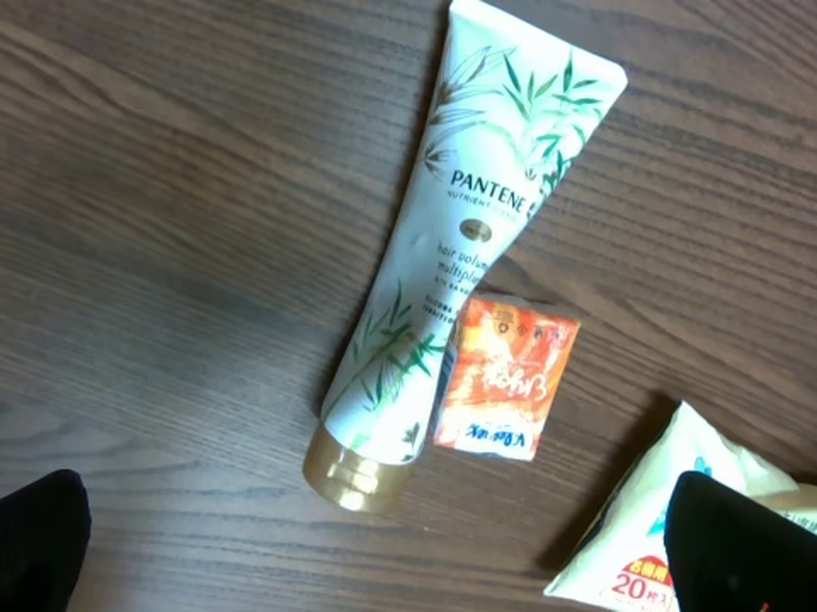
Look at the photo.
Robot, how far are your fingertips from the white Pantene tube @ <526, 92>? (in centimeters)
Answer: About 17.6 centimeters straight-line.
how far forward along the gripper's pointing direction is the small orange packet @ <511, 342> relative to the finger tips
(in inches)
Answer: The small orange packet @ <511, 342> is 5.6 inches ahead.
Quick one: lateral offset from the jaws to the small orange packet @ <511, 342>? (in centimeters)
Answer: It comes to 6.4 centimeters to the right.
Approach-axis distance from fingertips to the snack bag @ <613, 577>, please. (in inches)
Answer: That'd be 5.2 inches.
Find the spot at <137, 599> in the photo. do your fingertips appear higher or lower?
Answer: In the photo, the fingertips appear higher than the spot at <137, 599>.
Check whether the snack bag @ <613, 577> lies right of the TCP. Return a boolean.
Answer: true
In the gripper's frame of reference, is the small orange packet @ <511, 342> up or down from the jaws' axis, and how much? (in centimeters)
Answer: The gripper's vertical error to the small orange packet @ <511, 342>, expressed in its own frame, is 5.0 centimeters down.
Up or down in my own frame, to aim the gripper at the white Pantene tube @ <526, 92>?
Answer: To aim directly at the white Pantene tube @ <526, 92>, the end effector must shift, in its own frame, up.
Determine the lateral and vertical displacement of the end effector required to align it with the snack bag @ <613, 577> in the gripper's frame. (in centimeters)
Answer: Aligning the claw with the snack bag @ <613, 577> in the gripper frame takes 13.4 centimeters to the right and 19.2 centimeters down.
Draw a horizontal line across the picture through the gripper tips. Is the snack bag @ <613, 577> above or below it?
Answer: In the picture, the snack bag @ <613, 577> is below the gripper tips.
